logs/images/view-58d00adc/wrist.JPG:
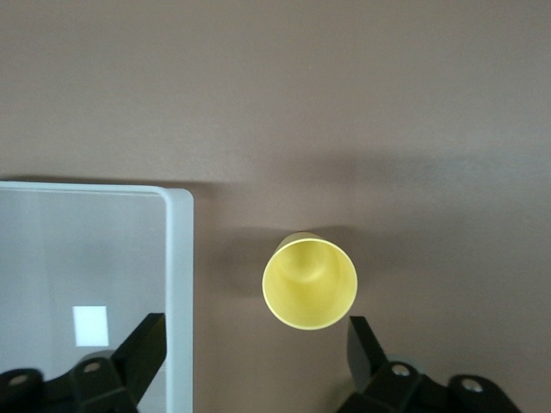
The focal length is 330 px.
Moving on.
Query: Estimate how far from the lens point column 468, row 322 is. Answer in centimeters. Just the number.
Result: 35.9
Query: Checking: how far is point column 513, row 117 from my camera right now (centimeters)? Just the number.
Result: 33.3
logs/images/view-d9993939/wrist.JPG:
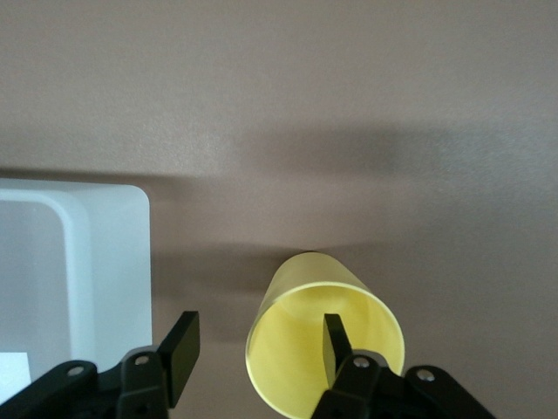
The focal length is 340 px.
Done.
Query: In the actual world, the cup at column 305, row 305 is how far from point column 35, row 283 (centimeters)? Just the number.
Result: 19.5
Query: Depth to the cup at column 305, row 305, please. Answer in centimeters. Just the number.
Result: 24.1
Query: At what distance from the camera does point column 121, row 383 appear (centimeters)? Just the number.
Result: 10.2
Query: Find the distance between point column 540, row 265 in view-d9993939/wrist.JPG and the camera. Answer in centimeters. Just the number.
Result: 23.7
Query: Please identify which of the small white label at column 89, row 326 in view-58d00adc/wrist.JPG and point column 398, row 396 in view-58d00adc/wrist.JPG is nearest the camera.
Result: point column 398, row 396 in view-58d00adc/wrist.JPG
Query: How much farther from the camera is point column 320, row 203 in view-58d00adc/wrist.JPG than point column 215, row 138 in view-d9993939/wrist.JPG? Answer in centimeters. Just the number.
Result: 12.2
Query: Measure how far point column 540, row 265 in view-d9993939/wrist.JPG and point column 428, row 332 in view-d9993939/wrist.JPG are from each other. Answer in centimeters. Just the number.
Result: 9.2
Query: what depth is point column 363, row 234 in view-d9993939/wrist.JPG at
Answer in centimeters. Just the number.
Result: 23.3
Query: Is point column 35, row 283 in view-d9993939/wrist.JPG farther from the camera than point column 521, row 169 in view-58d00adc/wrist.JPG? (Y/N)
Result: N
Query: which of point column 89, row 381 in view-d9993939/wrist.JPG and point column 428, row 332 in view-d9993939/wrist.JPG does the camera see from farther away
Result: point column 428, row 332 in view-d9993939/wrist.JPG
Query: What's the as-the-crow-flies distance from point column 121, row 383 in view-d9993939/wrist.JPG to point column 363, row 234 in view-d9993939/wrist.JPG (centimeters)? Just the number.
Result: 17.3
